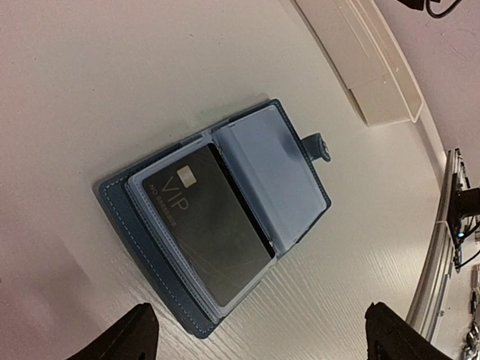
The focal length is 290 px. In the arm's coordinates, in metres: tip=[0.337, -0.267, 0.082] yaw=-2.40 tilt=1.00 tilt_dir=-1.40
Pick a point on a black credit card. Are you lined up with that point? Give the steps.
Black credit card: pixel (194, 193)
Spot straight below the gripper: (178, 303)
Offset right in the image ≈ 0.002 m
Offset up in the image ≈ 0.062 m
Image right, in the arm's axes = (cos(yaw), sin(yaw)) = (cos(-2.40), sin(-2.40)) = (-0.737, -0.675)
Image up, in the arm's axes = (-sin(yaw), cos(yaw)) = (0.675, -0.737)
Move = offset right × image right + offset up × image up = 0.002 × (-0.737, -0.675) + 0.062 × (0.675, -0.737) = (0.040, -0.047) m
Target = tip + move = (0.337, -0.267) + (0.040, -0.047) = (0.377, -0.314) m
Distance to move = √(0.040² + (-0.047)²) = 0.062 m
Lined up (within 0.02 m)? 0.062 ≥ 0.02, so no
